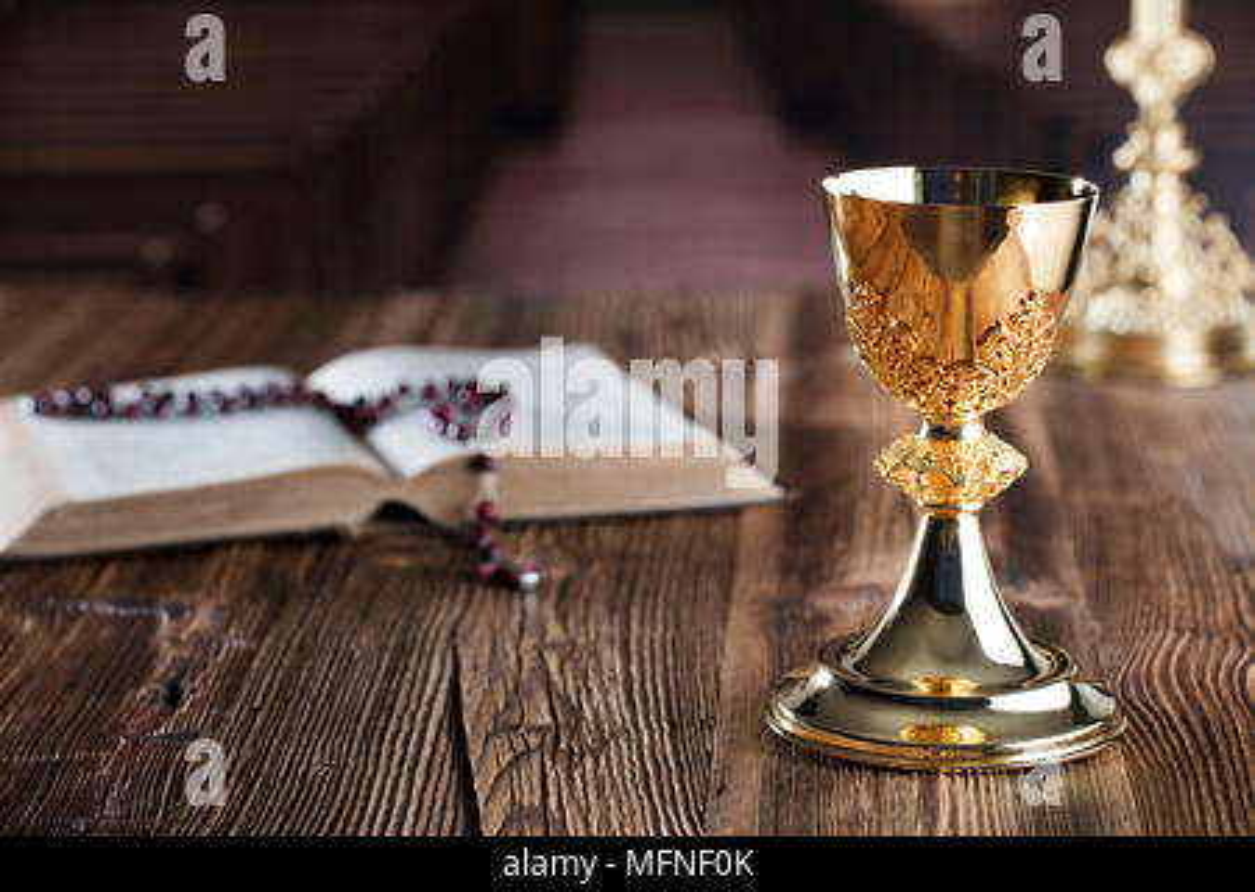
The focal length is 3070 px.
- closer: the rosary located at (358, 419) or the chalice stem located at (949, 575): the chalice stem
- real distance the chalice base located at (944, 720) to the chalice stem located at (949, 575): 50 mm
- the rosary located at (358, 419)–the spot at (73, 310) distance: 483 mm
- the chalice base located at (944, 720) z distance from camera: 1023 mm
